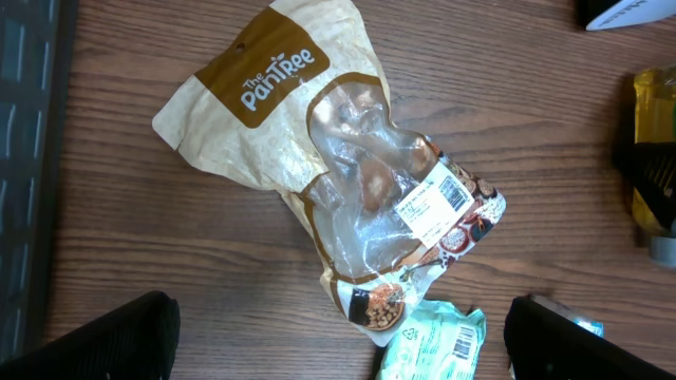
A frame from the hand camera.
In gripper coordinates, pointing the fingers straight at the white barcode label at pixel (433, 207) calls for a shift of 0.06m right and 0.04m down.
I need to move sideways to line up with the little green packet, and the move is 0.08m right.
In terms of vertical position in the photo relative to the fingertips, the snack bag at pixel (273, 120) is further up.
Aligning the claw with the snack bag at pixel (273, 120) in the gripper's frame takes 0.04m left and 0.02m up.
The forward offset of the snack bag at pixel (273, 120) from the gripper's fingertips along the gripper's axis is 0.13m.
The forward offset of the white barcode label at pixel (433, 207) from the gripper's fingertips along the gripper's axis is 0.13m.
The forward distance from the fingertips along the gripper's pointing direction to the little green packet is 0.11m.
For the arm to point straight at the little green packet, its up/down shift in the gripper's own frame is 0.14m down.
